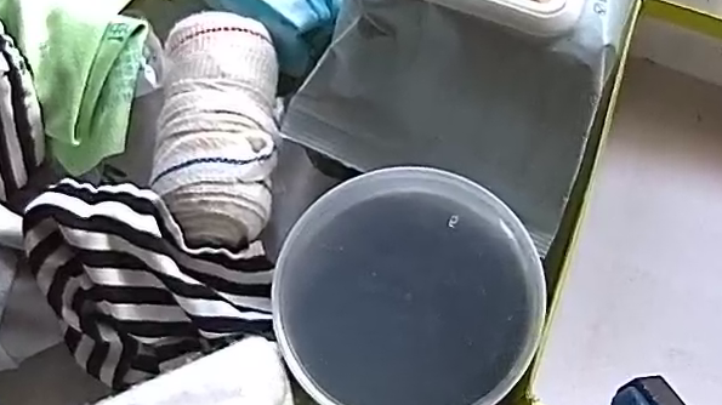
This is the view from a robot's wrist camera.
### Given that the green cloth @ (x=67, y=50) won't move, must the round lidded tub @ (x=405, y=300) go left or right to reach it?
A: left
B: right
A

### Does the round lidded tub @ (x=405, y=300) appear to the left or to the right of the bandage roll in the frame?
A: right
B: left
A

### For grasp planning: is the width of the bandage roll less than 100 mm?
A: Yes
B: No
A

